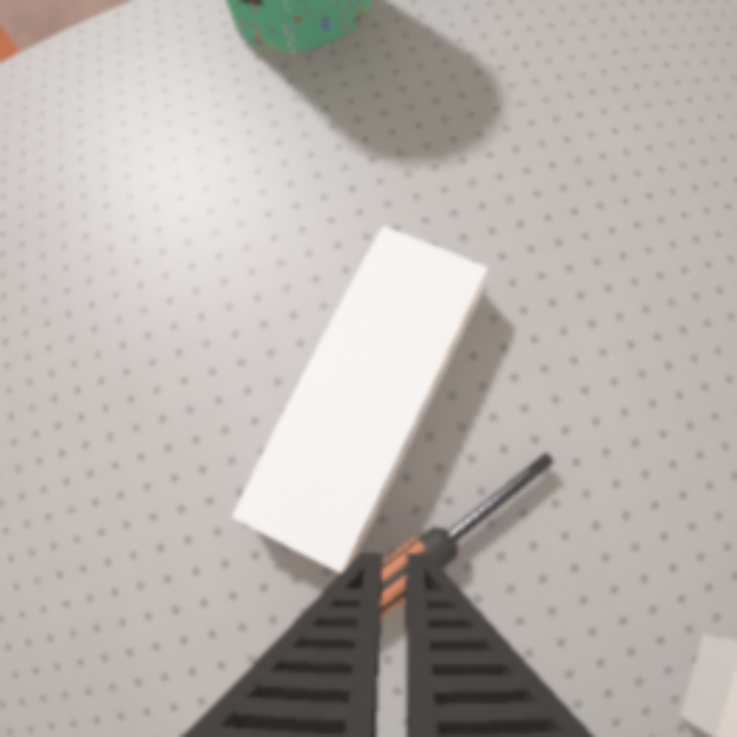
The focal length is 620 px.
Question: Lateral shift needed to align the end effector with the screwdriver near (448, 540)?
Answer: 1.8 centimetres to the right.

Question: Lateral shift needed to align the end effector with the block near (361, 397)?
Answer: 1.2 centimetres to the left.

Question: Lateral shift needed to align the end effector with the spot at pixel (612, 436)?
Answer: 8.3 centimetres to the right.

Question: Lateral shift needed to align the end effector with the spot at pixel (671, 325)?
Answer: 11.3 centimetres to the right.

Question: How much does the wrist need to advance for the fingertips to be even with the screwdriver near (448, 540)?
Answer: Around 8.0 centimetres.

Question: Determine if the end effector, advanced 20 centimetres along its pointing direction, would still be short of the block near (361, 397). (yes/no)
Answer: No.

